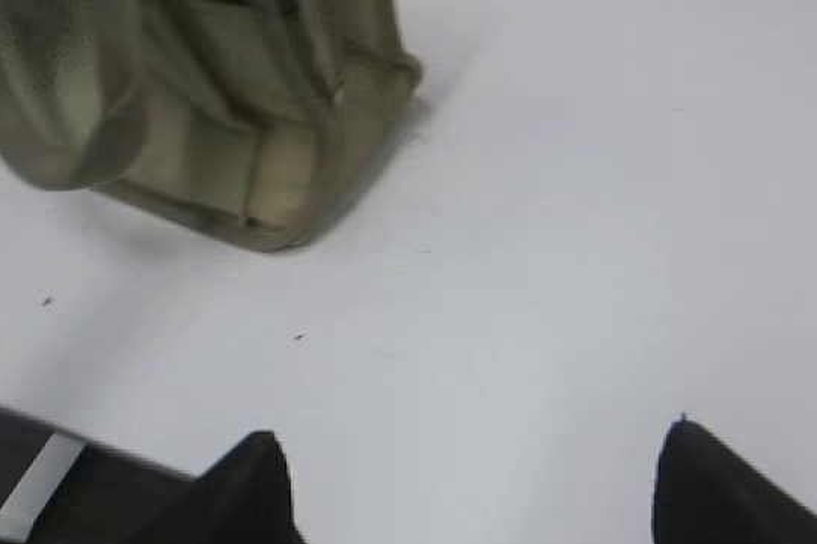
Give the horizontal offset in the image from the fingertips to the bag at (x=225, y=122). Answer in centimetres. left by 12.6
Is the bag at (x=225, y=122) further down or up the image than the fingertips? up
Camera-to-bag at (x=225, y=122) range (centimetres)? 39.2
